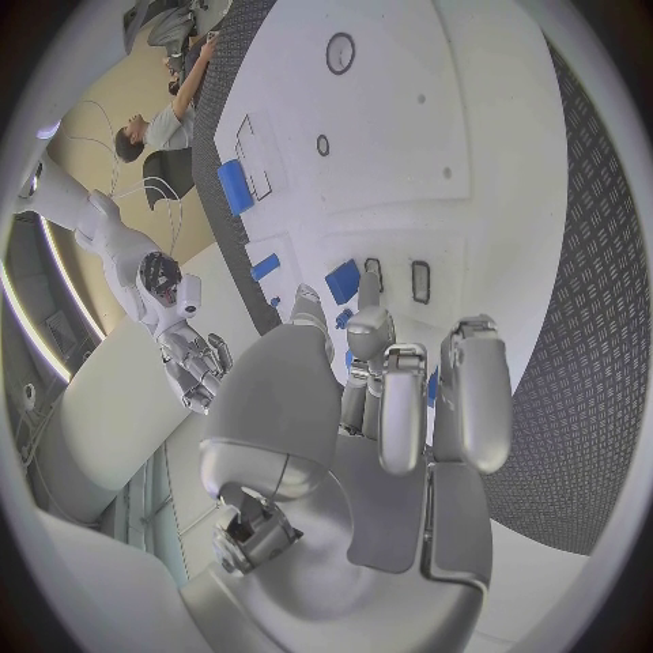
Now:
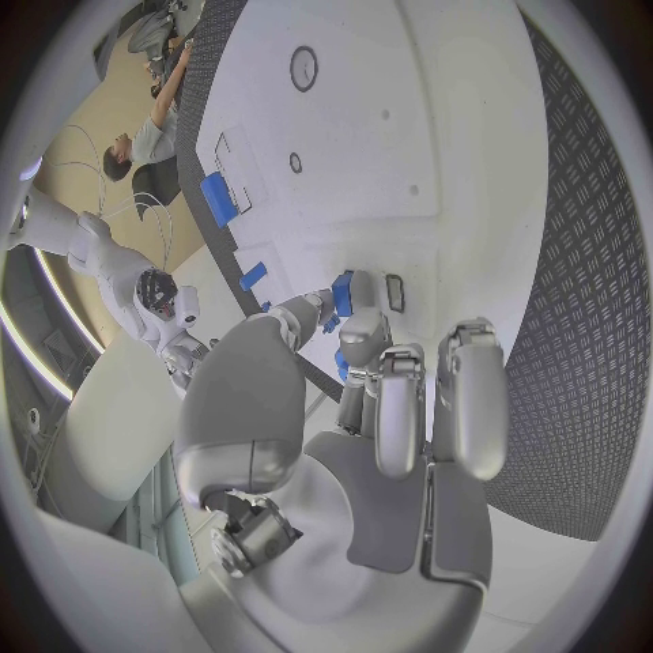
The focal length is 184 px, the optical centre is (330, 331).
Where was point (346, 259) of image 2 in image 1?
[369, 246]
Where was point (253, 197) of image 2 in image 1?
[274, 183]
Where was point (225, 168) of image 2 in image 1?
[245, 153]
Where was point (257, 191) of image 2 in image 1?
[278, 175]
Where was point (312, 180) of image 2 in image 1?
[339, 163]
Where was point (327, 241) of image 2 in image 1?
[349, 228]
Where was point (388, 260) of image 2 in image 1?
[416, 246]
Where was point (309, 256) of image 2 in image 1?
[328, 245]
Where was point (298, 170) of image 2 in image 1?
[325, 153]
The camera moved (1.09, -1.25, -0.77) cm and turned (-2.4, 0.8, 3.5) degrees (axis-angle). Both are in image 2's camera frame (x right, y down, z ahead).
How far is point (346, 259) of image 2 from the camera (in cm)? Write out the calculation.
Same point in image 1: (369, 246)
Lens distortion: too large to triangulate
Depth by eye ~ 12.8 cm
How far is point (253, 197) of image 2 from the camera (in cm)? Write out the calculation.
Same point in image 1: (274, 183)
Lens distortion: too large to triangulate
Depth by eye ~ 14.4 cm
